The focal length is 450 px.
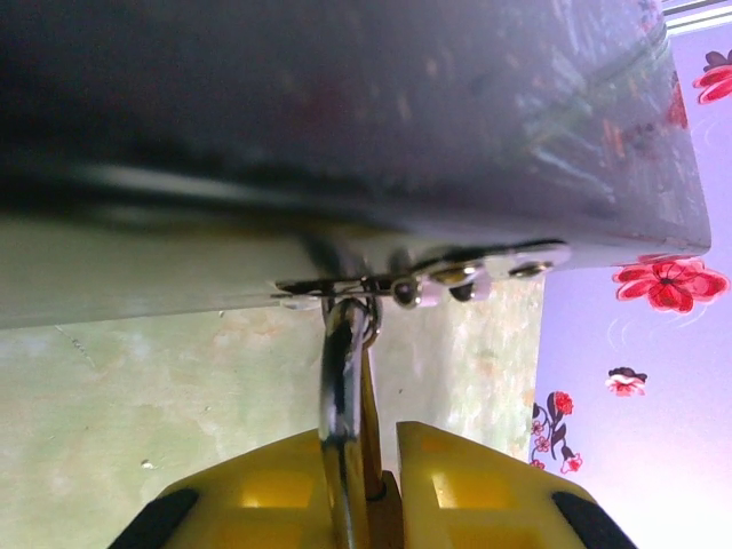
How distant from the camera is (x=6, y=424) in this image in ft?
0.379

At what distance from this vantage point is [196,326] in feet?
0.528

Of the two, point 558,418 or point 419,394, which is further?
point 558,418

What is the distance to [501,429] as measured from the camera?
1.499ft

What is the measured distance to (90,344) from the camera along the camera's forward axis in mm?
132

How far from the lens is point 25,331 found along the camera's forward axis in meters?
0.118

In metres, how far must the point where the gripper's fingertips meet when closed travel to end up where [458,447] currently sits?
0.024

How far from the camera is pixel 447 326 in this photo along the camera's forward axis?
1.110ft

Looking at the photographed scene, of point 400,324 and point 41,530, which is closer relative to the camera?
point 41,530

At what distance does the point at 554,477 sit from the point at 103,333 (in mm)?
128

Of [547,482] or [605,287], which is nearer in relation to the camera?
[547,482]

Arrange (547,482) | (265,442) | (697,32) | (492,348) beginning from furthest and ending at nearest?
(697,32) → (492,348) → (265,442) → (547,482)

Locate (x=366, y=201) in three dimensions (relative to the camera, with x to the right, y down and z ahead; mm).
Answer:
(0, -6, 40)

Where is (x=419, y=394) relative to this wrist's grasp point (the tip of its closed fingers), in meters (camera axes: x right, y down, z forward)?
(0.035, 0.052, 0.210)

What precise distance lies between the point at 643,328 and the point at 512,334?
221 millimetres

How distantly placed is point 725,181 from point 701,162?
1.43 inches

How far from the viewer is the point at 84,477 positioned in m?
0.131

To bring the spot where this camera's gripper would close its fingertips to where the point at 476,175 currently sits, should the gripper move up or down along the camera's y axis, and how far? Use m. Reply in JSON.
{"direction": "up", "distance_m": 0.041}

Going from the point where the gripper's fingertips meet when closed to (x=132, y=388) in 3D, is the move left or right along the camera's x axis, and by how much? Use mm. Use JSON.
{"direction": "left", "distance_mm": 76}

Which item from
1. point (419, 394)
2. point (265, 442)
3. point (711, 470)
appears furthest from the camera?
point (711, 470)

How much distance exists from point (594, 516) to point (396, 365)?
0.222 m

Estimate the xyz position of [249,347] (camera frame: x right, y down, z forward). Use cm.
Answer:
(-4.7, 3.0, 18.2)

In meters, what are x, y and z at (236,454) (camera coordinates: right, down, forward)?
(-0.052, 0.072, 0.178)

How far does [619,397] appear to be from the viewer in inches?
22.47

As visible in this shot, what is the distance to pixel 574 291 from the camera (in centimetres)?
62.3

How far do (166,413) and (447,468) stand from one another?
0.117 m

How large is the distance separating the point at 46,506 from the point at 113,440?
22 mm
